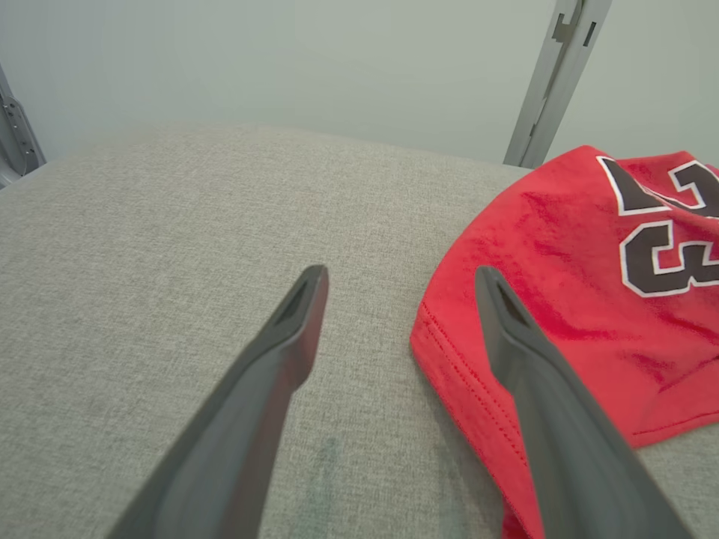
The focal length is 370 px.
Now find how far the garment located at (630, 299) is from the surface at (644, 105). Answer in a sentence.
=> The Euclidean distance from the surface at (644, 105) to the garment located at (630, 299) measures 59.7 centimetres.
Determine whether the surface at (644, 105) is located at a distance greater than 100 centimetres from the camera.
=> no
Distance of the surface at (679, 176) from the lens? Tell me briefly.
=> The surface at (679, 176) sits 19.9 centimetres from the camera.
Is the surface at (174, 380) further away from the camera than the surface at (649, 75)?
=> no
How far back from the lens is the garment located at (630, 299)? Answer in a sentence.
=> From the lens, the garment located at (630, 299) is about 19.0 centimetres away.
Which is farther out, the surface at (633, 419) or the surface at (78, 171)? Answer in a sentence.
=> Of the surface at (633, 419) and the surface at (78, 171), the one farther from the camera is the surface at (78, 171).
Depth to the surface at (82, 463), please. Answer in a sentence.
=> From the viewpoint of this photo, the surface at (82, 463) is 14.8 centimetres away.
